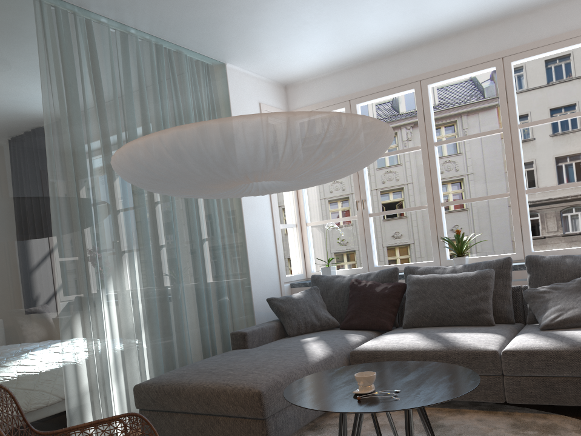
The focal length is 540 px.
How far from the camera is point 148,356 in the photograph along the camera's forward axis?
3.55 m

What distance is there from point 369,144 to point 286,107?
3.14m

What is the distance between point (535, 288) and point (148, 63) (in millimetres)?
3128

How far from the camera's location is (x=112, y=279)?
3406 mm

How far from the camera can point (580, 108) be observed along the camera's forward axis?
5262cm

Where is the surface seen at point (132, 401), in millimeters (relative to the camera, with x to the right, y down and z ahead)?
(-1019, 1186, 3386)

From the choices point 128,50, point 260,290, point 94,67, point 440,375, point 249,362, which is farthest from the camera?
point 260,290

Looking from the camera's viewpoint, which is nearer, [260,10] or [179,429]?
[179,429]

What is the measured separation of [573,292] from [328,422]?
5.80 ft

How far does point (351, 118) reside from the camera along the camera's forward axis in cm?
233

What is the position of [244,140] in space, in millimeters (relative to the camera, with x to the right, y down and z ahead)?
(-187, -313, 2210)

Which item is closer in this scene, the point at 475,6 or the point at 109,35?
the point at 109,35

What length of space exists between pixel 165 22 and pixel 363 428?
9.89ft

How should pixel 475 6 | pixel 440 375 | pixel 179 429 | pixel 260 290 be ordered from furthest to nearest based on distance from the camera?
pixel 260 290 → pixel 475 6 → pixel 179 429 → pixel 440 375

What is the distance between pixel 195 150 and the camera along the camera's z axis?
2.25 m

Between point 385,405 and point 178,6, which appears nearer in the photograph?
point 385,405

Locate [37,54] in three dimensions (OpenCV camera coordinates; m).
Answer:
(-1.47, -0.95, 3.21)

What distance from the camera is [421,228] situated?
61493 millimetres

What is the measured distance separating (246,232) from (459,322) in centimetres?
194

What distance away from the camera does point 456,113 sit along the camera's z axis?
59.2m

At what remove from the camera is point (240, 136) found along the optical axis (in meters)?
2.20

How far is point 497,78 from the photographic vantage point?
447 centimetres

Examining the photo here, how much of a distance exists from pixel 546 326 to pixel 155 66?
126 inches
